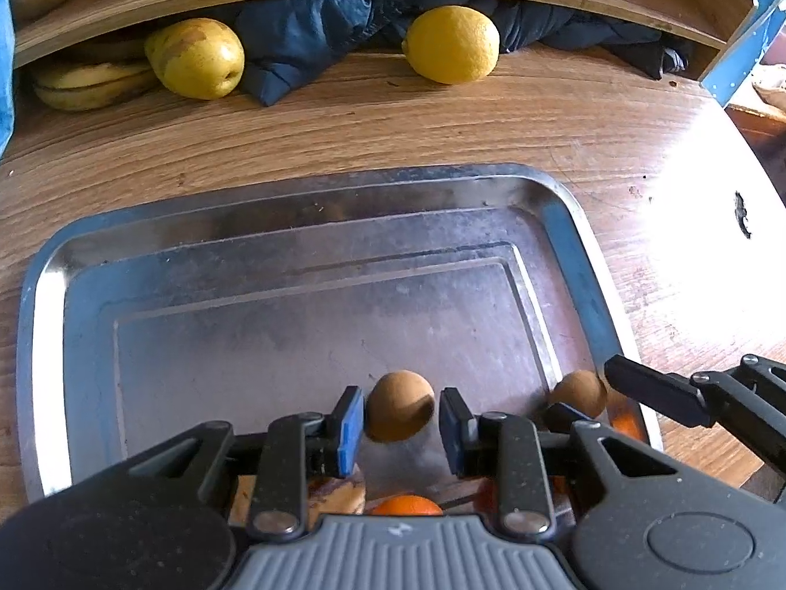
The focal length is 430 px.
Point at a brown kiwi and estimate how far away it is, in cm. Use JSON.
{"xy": [400, 406], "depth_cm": 14.6}
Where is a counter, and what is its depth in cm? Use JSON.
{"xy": [685, 195], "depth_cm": 27.1}
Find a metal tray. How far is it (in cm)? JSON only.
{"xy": [41, 299], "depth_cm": 15.3}
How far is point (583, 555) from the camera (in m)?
0.050
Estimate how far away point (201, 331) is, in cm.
17.6
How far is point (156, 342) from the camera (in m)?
0.170
